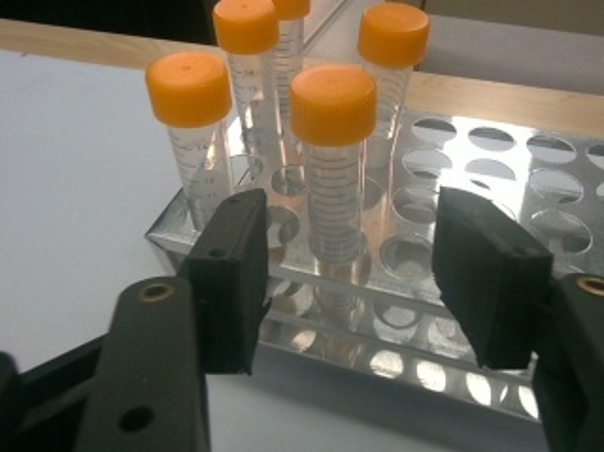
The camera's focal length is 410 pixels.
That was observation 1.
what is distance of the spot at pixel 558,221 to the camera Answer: Approx. 13.3 cm.
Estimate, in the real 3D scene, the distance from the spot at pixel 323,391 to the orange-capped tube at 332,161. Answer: Approx. 11.1 cm.
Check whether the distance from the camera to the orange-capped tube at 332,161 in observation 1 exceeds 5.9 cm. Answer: Yes.
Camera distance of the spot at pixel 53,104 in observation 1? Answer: Approx. 34.4 cm.
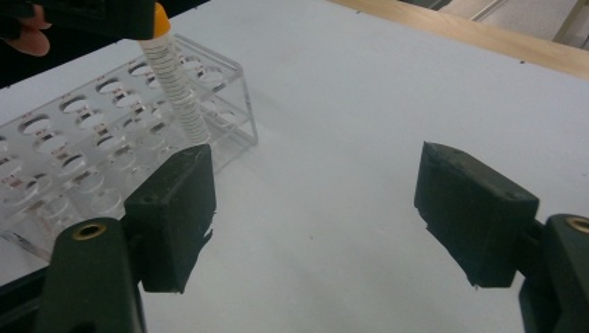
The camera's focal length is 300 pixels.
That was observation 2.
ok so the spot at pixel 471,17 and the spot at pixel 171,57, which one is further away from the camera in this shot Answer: The spot at pixel 471,17.
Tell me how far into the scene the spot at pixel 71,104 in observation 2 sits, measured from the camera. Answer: Approx. 19.4 cm.
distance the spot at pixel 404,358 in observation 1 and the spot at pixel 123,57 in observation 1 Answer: Approx. 43.5 cm.
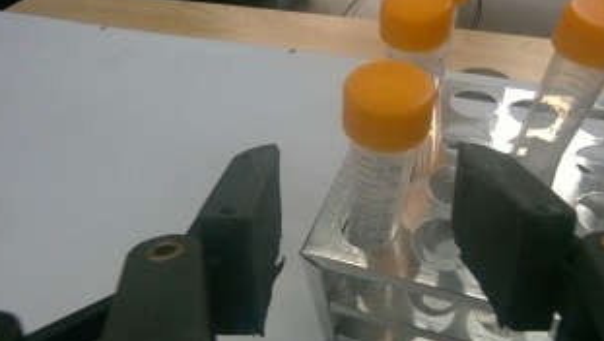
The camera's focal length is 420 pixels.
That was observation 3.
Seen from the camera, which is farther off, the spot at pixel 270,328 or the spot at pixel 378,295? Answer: The spot at pixel 270,328.
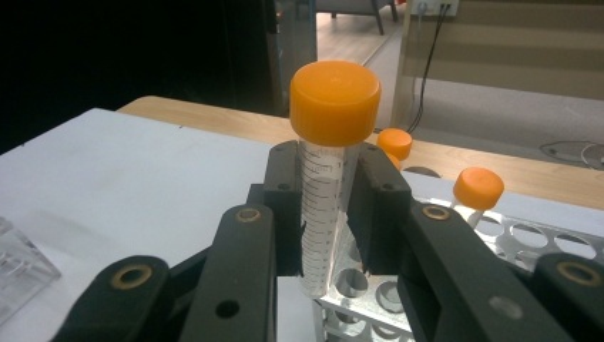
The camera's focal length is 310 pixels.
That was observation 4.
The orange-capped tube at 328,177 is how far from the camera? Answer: Approx. 7.4 cm.
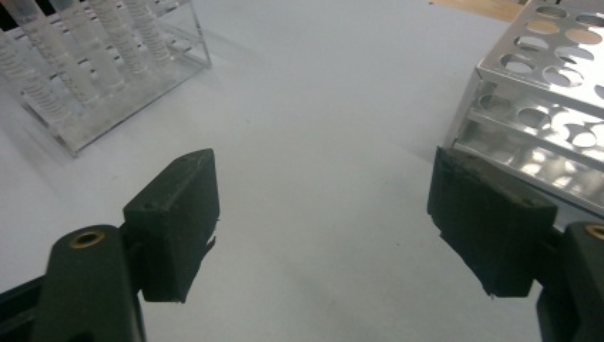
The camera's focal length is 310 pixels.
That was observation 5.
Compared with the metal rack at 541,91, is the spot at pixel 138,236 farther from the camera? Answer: No.
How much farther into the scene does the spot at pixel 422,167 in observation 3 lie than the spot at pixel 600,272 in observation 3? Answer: Approx. 8.4 cm.
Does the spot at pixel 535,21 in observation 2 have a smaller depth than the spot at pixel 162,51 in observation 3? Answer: No.
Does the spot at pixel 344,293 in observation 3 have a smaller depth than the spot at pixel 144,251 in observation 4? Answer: Yes.
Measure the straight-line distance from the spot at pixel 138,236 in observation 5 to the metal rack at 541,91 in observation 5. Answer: Approx. 19.7 cm.
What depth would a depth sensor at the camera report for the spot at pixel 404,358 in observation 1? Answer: Approx. 15.0 cm.
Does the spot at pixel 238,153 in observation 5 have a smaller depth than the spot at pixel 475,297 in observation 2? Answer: No.
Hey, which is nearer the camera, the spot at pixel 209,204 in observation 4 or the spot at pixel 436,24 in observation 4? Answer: The spot at pixel 209,204 in observation 4.
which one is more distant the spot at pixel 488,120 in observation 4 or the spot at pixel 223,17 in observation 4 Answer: The spot at pixel 488,120 in observation 4.
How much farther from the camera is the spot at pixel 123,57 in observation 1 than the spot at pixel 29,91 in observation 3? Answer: 8.6 cm.
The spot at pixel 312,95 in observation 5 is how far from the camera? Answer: Approx. 28.3 cm.
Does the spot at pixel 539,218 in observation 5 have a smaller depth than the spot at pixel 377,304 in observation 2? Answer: Yes.
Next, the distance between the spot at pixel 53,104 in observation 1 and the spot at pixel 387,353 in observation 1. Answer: Approx. 33.8 cm.
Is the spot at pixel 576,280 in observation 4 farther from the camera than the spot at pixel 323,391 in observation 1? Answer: No.
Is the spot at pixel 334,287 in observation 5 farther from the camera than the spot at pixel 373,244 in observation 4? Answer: Yes.
